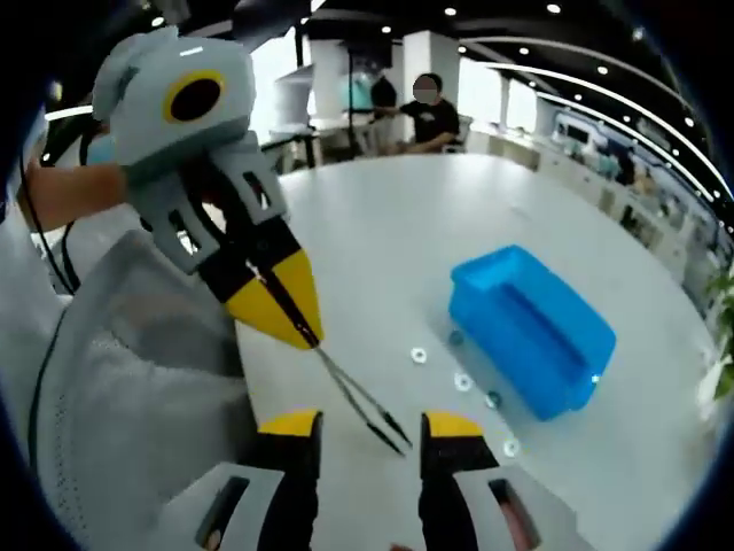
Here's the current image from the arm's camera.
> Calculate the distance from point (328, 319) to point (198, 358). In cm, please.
Estimated: 14.3 cm.
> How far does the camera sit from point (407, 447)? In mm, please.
158 mm from the camera.
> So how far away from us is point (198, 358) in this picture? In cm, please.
It's 19.0 cm away.
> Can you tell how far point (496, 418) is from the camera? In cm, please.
I'd estimate 16.8 cm.
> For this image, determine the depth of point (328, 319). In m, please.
0.249 m, roughly.
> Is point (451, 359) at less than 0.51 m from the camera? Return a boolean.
true
